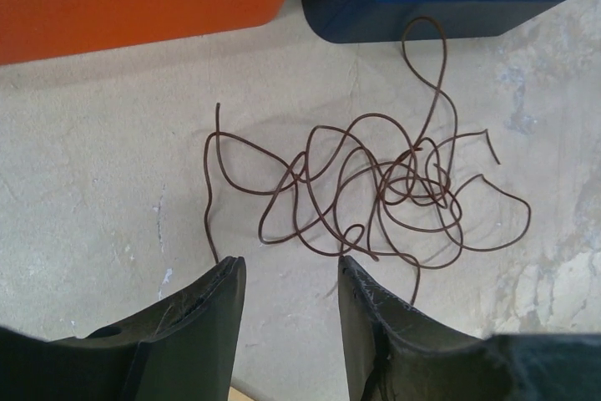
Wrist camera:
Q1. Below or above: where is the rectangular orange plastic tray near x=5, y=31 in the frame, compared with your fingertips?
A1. Above.

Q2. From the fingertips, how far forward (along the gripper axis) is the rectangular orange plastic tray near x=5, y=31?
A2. Approximately 69 mm.

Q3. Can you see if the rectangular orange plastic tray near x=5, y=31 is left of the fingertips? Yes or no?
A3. yes

